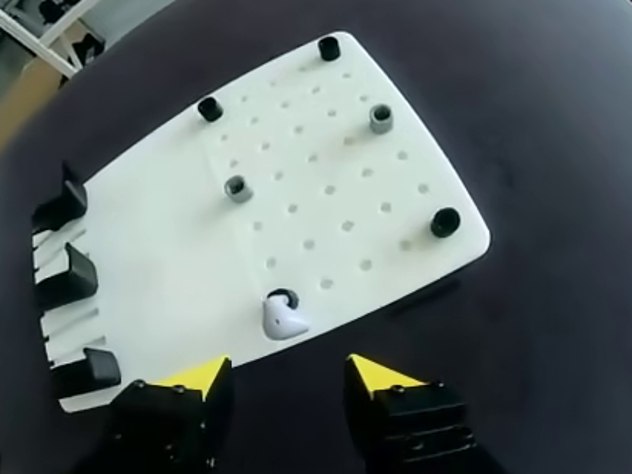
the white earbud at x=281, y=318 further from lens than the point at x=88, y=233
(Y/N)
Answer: N
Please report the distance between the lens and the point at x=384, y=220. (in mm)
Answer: 151 mm
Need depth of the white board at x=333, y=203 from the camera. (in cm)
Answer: 15.8 cm
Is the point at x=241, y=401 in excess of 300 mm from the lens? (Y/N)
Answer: N
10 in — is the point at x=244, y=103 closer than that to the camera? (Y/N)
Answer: Y
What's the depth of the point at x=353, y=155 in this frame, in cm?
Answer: 16.2 cm
